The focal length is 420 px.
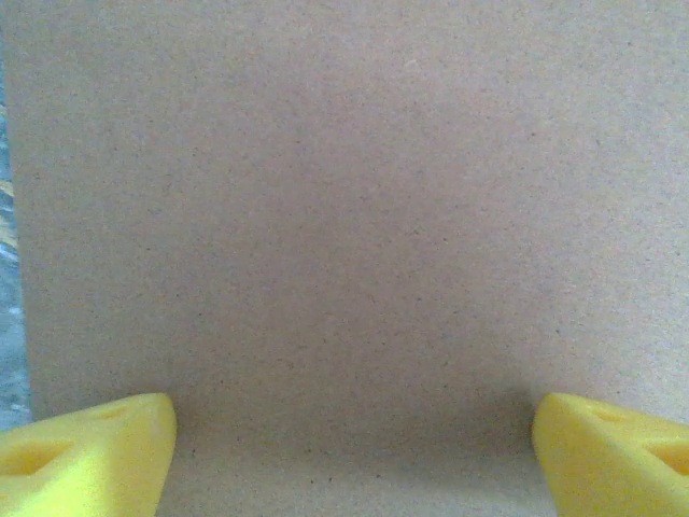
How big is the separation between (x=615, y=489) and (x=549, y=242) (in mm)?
48

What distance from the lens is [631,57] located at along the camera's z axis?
9.4cm

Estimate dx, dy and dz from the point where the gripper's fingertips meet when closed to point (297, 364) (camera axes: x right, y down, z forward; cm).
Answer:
(-1.3, -1.1, 0.5)

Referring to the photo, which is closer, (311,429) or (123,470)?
(123,470)

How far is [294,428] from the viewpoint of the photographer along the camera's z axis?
3.83 inches

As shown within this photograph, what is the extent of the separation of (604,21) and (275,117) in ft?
0.252

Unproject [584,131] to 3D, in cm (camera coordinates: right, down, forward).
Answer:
(5.2, -2.8, 9.2)

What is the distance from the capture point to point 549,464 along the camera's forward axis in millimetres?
88

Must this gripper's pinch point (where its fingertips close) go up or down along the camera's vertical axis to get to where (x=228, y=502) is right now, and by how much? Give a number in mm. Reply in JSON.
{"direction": "down", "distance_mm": 21}

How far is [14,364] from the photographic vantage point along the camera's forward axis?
0.096m

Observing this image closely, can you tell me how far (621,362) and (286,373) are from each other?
7.5 cm

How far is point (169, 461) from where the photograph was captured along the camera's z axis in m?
0.092

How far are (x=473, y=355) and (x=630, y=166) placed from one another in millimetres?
56

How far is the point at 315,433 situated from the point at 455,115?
0.078m

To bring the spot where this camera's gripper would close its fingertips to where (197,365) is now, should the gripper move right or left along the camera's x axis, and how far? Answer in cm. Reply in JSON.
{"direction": "left", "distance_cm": 3.7}

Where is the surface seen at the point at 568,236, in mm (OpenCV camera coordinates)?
(48, -5, 92)

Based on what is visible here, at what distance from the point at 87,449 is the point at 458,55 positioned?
10.4 cm

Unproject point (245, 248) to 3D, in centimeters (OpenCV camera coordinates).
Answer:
(-2.4, -0.3, 10.0)

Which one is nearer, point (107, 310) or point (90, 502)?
point (90, 502)

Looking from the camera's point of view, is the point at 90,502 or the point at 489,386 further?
the point at 489,386

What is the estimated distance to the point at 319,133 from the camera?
0.095 m

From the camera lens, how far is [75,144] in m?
0.100

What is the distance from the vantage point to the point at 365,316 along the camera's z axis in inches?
3.72

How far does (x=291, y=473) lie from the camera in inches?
3.82

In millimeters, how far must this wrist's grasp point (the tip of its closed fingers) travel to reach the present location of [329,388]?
9
